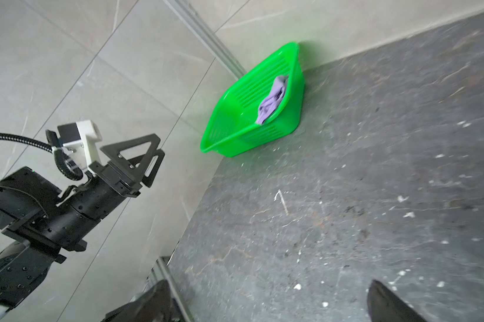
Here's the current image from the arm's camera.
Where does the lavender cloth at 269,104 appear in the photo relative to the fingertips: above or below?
above
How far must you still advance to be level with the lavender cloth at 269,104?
42.5 cm
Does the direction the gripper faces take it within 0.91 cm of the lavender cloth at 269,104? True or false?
false
